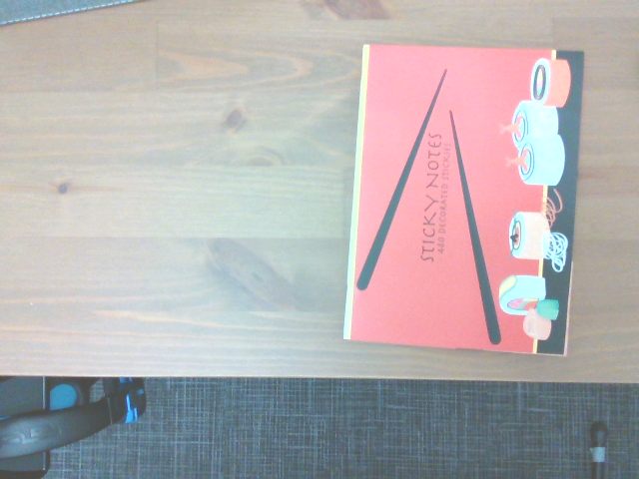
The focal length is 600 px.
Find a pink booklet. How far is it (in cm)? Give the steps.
Position in the image: (459, 200)
Edges: (454, 347), (475, 48)
Apparent size = sqrt((475 - 454)^2 + (347 - 48)^2) = 300 px
Actual size: about 18.0 cm
Depth = focal length * actual size / apparent size = 600 * 18.0 / 300 = 36.0 cm
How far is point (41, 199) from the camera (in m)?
0.377
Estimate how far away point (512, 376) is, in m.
0.366
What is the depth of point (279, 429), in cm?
104.5
